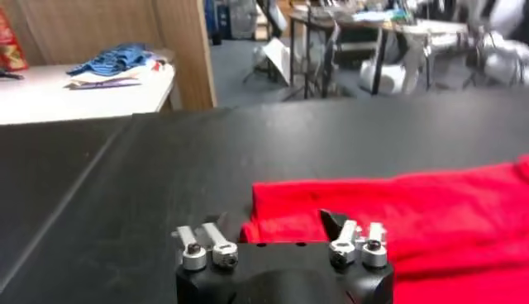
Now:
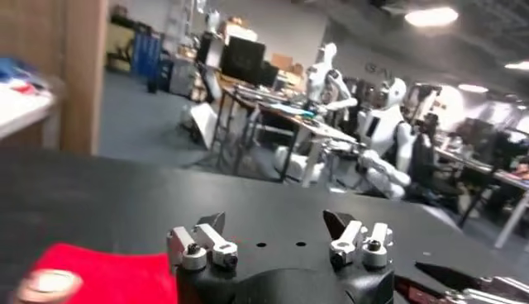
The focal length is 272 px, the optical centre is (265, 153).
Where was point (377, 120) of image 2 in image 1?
out of view
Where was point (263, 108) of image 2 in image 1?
[344, 24]
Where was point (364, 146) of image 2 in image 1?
[479, 31]
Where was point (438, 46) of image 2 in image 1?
out of view
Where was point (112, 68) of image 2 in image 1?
hidden
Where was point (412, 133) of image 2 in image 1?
out of view
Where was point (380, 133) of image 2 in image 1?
[505, 5]
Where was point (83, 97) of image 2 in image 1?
[194, 60]
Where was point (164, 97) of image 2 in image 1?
[230, 45]
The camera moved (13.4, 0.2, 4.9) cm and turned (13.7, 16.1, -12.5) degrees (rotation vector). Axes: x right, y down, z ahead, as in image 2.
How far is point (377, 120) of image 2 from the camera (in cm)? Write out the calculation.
Same point in image 1: out of view, so can't triangulate
Estimated depth ≈ 201.1 cm
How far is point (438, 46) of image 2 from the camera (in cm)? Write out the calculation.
Same point in image 1: out of view, so can't triangulate
Estimated depth ≈ 613.4 cm
